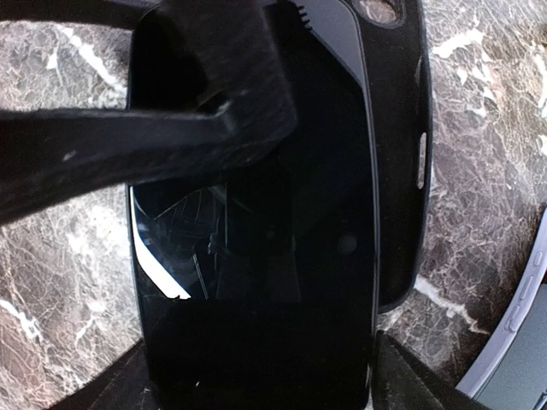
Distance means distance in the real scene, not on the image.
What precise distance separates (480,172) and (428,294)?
0.06 meters

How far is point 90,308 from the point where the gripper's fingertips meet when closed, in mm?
70

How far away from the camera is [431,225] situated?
98 millimetres

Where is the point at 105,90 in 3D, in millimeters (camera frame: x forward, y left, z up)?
(96, 62, 45)

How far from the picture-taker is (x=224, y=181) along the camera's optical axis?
0.268 feet

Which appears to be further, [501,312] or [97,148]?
[501,312]

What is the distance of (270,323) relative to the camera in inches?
3.29

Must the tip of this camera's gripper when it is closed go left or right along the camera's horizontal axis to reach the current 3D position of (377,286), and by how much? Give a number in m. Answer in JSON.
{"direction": "right", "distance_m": 0.035}

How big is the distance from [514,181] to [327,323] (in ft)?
0.35

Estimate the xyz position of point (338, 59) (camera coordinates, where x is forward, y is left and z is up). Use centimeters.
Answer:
(8.1, -2.3, 4.5)

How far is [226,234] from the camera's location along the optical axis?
0.271 ft

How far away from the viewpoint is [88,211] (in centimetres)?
9.5

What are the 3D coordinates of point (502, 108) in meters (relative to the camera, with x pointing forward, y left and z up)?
(0.099, -0.109, 0.045)

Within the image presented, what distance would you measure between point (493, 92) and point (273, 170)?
111mm

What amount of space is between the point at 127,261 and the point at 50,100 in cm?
7.6

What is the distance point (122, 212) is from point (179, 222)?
0.095ft

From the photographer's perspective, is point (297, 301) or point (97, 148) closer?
point (97, 148)

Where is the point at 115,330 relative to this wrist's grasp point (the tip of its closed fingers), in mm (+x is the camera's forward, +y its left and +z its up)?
(2, 58, 4)

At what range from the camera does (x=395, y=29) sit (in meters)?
0.10

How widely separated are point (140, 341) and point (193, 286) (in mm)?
35

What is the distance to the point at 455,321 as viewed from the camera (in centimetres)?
9.8

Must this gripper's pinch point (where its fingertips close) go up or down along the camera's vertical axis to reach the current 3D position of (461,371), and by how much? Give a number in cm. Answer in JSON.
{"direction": "down", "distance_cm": 2.4}

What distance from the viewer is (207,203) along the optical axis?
0.270ft

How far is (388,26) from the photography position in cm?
9.7

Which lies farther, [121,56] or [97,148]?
[121,56]
